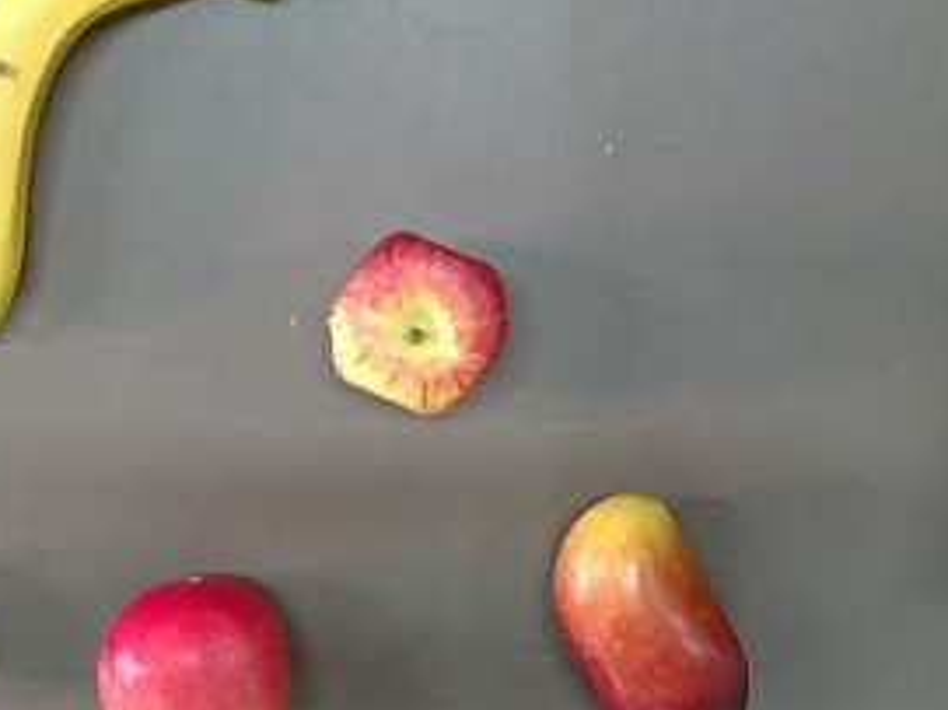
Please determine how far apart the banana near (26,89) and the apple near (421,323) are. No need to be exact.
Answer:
Straight line: 173mm.
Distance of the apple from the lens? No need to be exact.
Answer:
Maybe 496mm.
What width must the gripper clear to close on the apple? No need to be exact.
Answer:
roughly 61mm
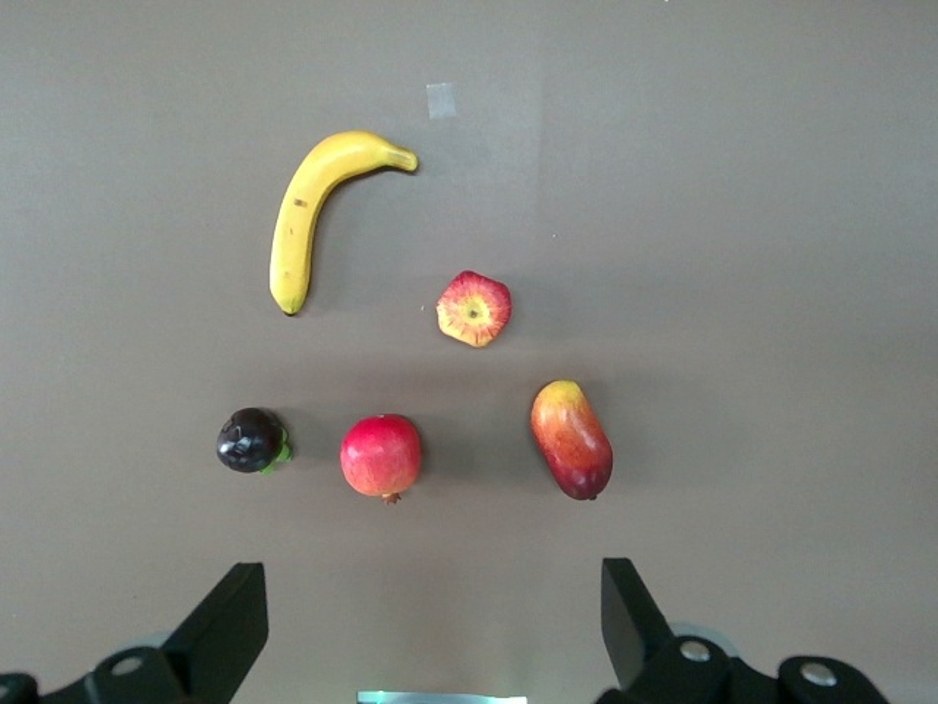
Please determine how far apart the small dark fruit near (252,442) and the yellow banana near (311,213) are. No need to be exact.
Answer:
Straight line: 223mm.
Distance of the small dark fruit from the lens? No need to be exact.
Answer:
Maybe 542mm.
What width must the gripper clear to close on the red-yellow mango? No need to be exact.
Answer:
roughly 64mm
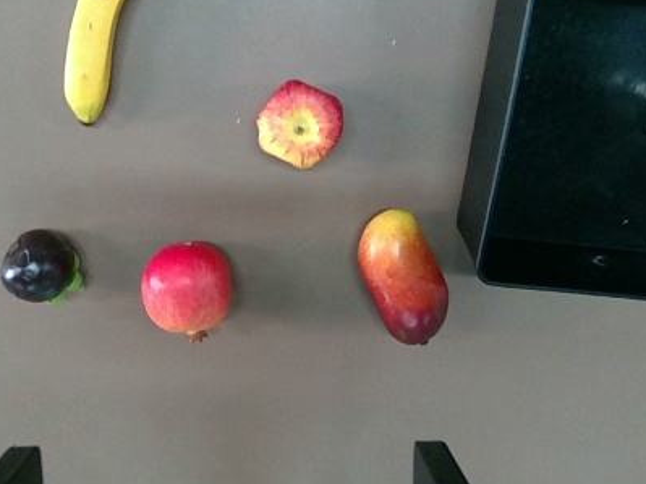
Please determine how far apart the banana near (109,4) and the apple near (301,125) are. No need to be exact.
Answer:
Straight line: 175mm.
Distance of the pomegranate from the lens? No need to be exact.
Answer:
Maybe 511mm.
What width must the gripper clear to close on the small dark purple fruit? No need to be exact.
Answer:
roughly 65mm
